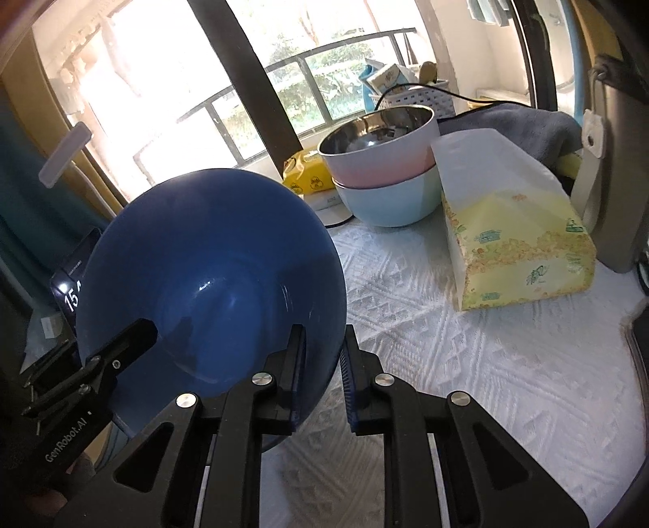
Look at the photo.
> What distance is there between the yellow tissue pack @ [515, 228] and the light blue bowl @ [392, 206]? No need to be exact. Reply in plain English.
Close to 11 cm.
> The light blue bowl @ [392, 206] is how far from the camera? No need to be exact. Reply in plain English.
21 cm, roughly.
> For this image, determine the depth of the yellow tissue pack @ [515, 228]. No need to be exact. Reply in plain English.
Looks like 12 cm.
